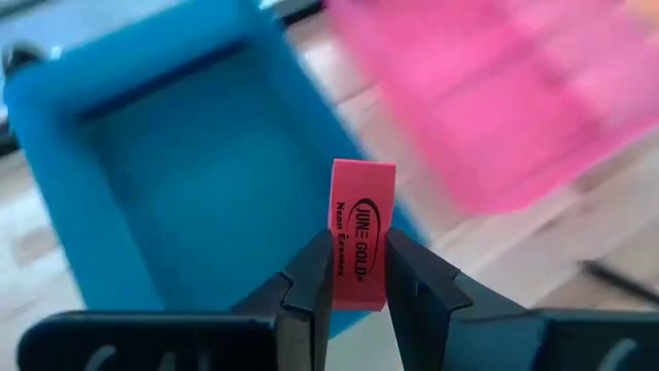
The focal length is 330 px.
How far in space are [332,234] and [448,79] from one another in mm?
265

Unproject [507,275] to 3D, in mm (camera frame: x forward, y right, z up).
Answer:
(263, 139, -69)

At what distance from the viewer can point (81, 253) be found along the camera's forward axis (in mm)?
201

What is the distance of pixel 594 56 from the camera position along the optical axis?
32.1 cm

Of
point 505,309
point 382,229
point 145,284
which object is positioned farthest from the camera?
point 145,284

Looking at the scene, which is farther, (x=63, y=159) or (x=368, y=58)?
(x=368, y=58)

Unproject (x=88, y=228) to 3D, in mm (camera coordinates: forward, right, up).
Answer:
(222, -164, -27)

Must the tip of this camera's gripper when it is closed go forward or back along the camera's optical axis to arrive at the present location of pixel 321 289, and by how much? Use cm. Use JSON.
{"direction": "back", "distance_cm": 3.7}

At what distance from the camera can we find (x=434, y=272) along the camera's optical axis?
0.246 feet

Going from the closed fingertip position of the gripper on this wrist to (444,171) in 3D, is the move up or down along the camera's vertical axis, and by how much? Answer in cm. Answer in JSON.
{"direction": "up", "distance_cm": 3.3}

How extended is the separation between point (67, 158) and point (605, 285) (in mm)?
426

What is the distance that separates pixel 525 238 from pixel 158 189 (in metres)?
0.30

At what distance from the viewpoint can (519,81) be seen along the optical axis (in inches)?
12.33

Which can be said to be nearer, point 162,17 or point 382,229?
point 382,229

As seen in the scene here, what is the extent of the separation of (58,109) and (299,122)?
189 millimetres

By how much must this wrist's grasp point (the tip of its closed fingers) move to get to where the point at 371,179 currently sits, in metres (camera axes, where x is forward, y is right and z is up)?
(0.002, 0.003, 0.022)

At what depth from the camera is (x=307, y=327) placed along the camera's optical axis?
0.190ft

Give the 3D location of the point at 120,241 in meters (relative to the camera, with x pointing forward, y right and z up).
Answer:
(0.251, -0.160, -0.040)

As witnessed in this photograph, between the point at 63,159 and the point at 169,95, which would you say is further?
the point at 169,95

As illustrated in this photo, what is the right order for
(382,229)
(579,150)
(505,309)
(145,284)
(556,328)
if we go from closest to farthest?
(556,328)
(505,309)
(382,229)
(145,284)
(579,150)

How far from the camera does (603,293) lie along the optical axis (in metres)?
0.26

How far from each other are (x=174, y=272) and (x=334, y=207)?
197 millimetres

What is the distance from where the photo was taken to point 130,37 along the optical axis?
24.7 cm

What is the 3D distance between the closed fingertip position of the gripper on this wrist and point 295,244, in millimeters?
161

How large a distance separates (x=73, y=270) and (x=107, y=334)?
19.7cm

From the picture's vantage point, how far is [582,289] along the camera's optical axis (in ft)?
0.86

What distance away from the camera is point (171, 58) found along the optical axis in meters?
0.28
